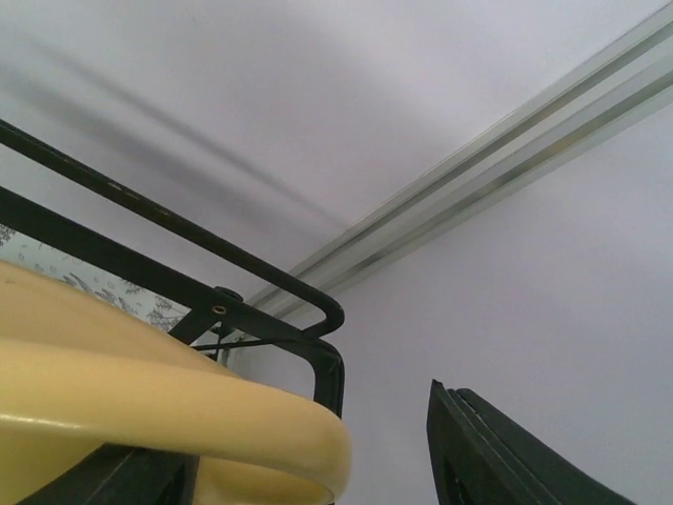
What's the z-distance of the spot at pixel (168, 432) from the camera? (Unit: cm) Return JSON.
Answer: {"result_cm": 6.8}
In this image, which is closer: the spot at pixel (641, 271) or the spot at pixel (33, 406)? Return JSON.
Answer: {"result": "spot at pixel (33, 406)"}
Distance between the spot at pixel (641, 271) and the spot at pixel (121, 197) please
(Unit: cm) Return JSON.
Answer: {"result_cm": 21.3}
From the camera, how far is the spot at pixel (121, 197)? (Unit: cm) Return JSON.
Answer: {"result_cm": 12.4}
